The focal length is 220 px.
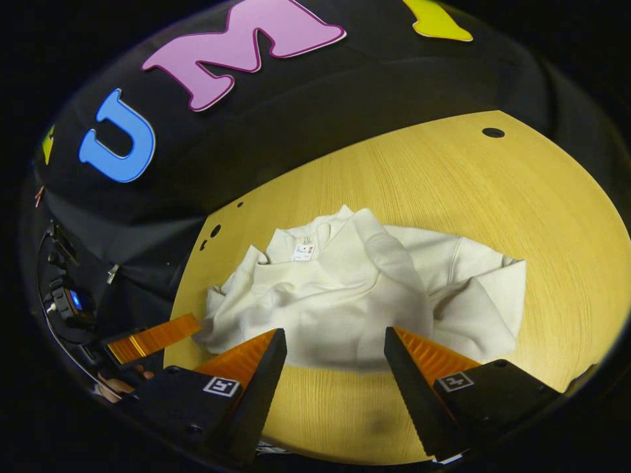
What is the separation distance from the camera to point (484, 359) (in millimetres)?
118

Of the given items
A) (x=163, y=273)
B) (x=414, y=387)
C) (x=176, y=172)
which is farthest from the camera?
(x=163, y=273)

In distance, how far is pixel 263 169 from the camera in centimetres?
57.2

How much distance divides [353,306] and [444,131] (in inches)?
18.79

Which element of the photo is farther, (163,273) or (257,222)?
(163,273)

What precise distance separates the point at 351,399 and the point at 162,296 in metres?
0.957

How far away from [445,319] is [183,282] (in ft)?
2.321

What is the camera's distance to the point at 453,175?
0.966 feet

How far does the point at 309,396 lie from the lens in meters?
0.193

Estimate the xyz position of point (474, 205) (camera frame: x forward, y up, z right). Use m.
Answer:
(0.244, 0.054, 0.233)

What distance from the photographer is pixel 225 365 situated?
0.083 meters

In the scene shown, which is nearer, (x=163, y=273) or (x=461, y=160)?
(x=461, y=160)

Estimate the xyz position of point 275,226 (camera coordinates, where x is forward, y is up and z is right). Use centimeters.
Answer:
(46.7, 2.6, -9.0)

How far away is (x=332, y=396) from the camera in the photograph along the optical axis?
7.11 inches

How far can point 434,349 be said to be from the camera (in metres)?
0.089

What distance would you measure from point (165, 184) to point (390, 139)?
649 mm

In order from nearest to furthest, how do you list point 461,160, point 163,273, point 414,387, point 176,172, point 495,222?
point 414,387 → point 495,222 → point 461,160 → point 176,172 → point 163,273

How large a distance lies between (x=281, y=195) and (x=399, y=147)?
32.5 centimetres

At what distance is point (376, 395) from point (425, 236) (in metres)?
0.232

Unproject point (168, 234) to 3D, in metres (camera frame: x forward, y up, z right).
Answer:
(0.715, 0.012, -0.607)

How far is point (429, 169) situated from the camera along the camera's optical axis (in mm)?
330

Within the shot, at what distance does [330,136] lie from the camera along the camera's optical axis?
486 millimetres

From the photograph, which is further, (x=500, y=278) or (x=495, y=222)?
(x=495, y=222)
